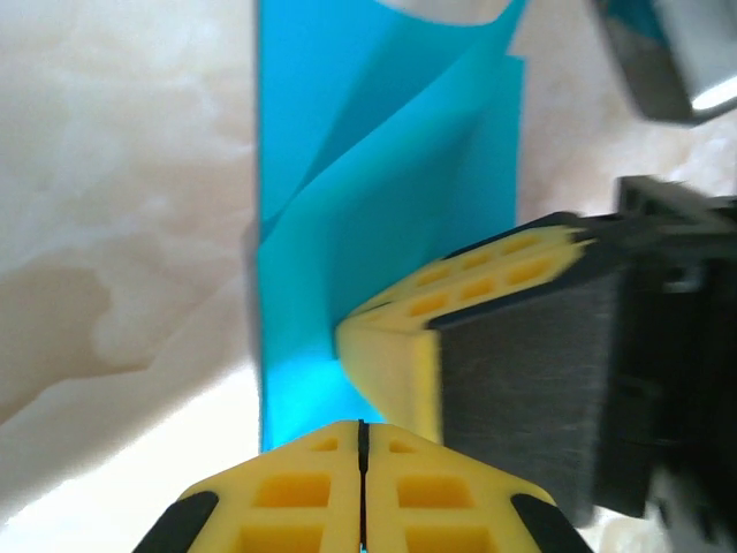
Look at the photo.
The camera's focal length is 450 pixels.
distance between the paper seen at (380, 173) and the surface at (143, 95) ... 2.4 inches
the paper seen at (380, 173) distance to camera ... 5.0 inches
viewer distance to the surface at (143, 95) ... 3.6 inches
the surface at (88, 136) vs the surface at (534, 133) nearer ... the surface at (88, 136)
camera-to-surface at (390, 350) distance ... 4.0 inches
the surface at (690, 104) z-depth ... 3.2 inches
